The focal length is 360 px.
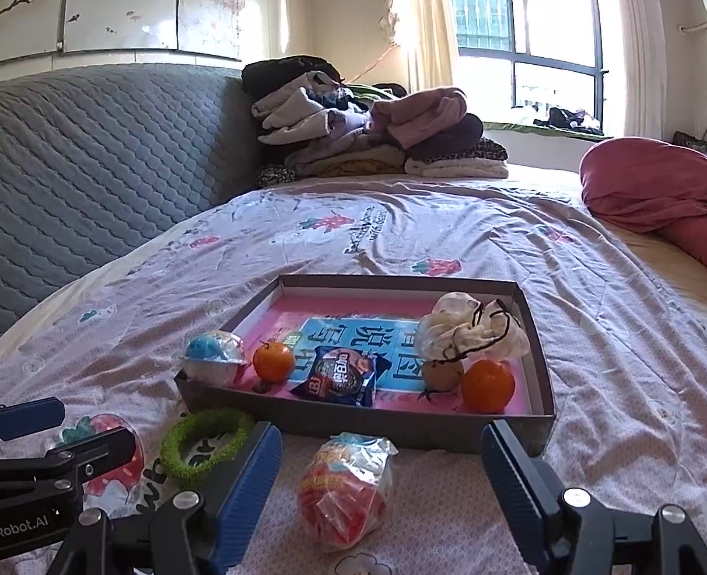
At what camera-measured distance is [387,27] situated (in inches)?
87.67

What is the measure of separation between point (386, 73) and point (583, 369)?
108.94 inches

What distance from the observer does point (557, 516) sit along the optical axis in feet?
0.192

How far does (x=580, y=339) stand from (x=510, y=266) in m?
0.193

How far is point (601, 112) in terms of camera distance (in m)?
2.570

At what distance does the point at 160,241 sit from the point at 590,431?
90.5 cm

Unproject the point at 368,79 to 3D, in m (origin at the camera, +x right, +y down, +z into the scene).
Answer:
(0.085, -1.638, 2.462)

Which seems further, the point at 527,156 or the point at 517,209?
the point at 527,156

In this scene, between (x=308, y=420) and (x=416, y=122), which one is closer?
(x=308, y=420)

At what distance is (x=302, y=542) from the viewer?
6.57 inches

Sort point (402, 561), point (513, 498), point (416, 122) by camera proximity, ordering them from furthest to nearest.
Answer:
point (416, 122)
point (402, 561)
point (513, 498)

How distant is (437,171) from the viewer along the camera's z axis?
1.204 meters

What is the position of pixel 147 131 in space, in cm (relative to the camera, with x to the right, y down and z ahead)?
(-61.7, -48.1, 87.0)

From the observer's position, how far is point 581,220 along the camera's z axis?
62.3cm

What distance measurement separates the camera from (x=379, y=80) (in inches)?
96.45

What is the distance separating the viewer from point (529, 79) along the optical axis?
269.9cm

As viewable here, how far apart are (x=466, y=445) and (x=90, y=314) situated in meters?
0.565

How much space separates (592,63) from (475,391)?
3.830 m

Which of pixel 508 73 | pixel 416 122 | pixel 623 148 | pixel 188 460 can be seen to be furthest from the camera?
pixel 508 73

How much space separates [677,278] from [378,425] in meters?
0.601

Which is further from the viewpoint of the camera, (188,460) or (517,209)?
(517,209)

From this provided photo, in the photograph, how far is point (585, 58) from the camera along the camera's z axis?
239.5 cm

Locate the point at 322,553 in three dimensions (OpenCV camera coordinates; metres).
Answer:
(-0.020, 0.145, 0.158)
